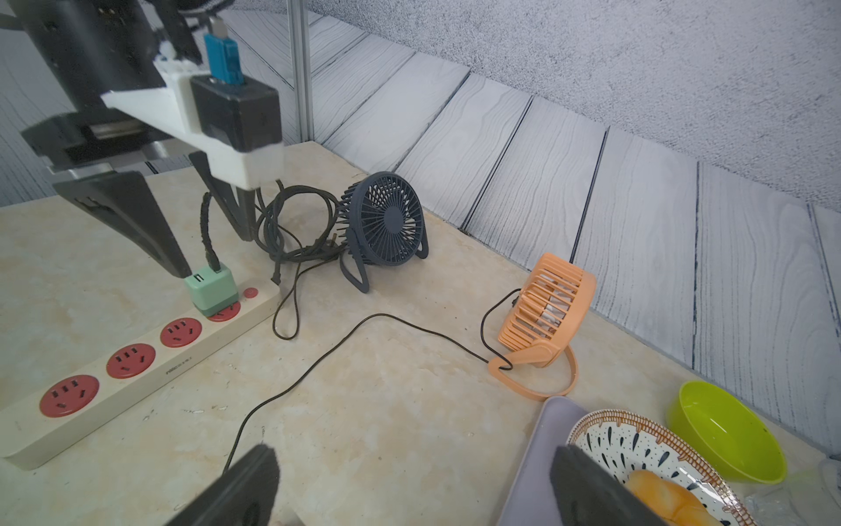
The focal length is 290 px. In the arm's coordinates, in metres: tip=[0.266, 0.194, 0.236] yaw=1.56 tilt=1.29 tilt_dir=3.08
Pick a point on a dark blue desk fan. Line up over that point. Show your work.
Dark blue desk fan: pixel (386, 218)
Where the gripper would land: below the image
Gap right in the image ≈ -0.023 m
Gap up in the image ≈ 0.328 m
Image right, in the arm's axes = (cos(yaw), sin(yaw)) = (cos(1.56), sin(1.56)) = (0.011, 1.000)
Image up, in the arm's axes = (-sin(yaw), cos(yaw)) = (-1.000, 0.011)
Move = gap right × image right + gap up × image up = -0.023 × (0.011, 1.000) + 0.328 × (-1.000, 0.011) = (-0.328, -0.019) m
Target = tip + move = (0.266, 0.194) + (-0.328, -0.019) = (-0.062, 0.175) m
Distance to move = √((-0.328)² + (-0.019)²) = 0.329 m
Lined up already (within 0.02 m)? 0.329 ≥ 0.02, so no
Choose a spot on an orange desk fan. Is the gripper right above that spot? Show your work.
Orange desk fan: pixel (551, 305)
Where the gripper would land: below the image
Gap right in the image ≈ 0.169 m
Gap up in the image ≈ 0.187 m
Image right, in the arm's axes = (cos(yaw), sin(yaw)) = (cos(1.56), sin(1.56)) = (0.011, 1.000)
Image up, in the arm's axes = (-sin(yaw), cos(yaw)) = (-1.000, 0.011)
Move = gap right × image right + gap up × image up = 0.169 × (0.011, 1.000) + 0.187 × (-1.000, 0.011) = (-0.185, 0.171) m
Target = tip + move = (0.266, 0.194) + (-0.185, 0.171) = (0.081, 0.365) m
Distance to move = √((-0.185)² + 0.171²) = 0.252 m
Lined up (within 0.02 m)? 0.252 ≥ 0.02, so no
